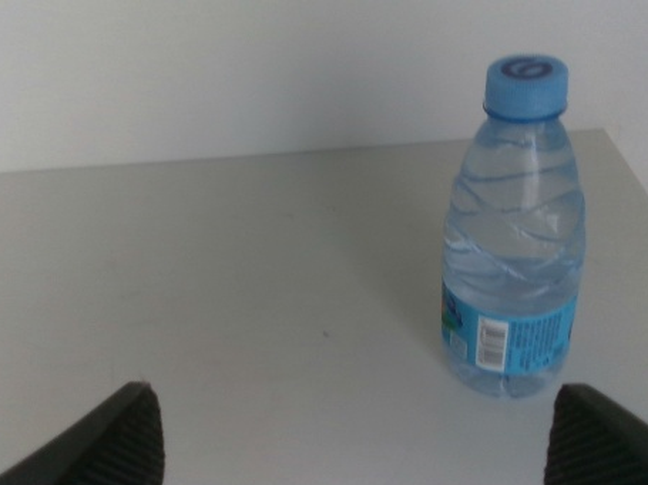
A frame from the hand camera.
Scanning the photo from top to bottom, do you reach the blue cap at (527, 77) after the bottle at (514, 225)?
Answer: no
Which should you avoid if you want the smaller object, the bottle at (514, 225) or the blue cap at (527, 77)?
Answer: the bottle
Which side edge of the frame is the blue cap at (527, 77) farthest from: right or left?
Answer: left
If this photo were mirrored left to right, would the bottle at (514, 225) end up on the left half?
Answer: yes
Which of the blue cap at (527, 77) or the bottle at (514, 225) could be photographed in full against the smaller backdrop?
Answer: the blue cap
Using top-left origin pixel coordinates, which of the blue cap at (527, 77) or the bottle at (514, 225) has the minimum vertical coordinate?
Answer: the blue cap
